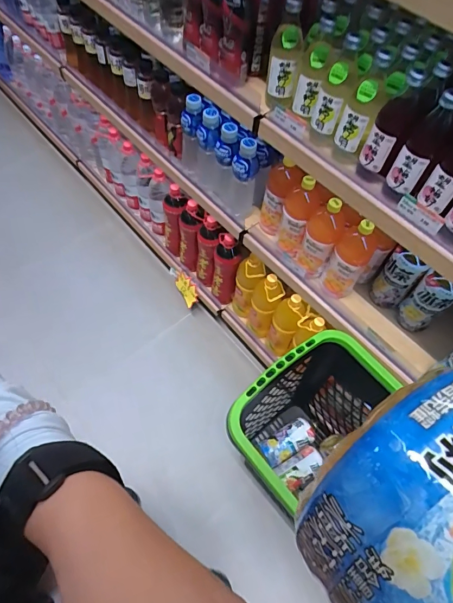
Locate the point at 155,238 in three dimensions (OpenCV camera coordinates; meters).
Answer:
(-0.299, -0.262, 1.655)

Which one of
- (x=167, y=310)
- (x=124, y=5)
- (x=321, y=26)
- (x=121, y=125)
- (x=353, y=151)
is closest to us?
(x=321, y=26)

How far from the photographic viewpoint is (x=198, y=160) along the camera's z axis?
3.842 feet

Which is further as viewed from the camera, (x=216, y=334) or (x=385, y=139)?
(x=216, y=334)

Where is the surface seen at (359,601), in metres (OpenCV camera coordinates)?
(0.033, 0.074, 0.094)

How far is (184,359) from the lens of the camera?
5.287ft

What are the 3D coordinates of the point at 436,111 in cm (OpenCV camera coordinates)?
(31.2, -28.1, 58.7)

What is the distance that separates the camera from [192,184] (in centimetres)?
124.8

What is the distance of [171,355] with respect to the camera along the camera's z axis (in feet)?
5.36

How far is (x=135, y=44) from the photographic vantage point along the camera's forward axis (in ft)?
4.06

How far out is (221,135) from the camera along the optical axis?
3.282ft

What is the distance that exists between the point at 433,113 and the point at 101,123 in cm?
143.7

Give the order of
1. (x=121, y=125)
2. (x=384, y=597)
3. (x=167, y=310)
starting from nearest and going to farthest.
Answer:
1. (x=384, y=597)
2. (x=121, y=125)
3. (x=167, y=310)

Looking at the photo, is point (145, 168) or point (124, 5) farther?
point (145, 168)

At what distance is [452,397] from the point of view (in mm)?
102

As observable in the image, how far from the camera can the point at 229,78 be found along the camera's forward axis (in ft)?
2.78

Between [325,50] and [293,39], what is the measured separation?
6.8cm

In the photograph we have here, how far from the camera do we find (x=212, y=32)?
81.5cm

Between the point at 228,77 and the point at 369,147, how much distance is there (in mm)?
365

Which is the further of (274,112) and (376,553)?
(274,112)

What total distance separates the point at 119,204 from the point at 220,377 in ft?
2.99

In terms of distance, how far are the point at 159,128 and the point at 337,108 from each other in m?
0.73

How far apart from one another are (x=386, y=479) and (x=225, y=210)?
110.9 centimetres
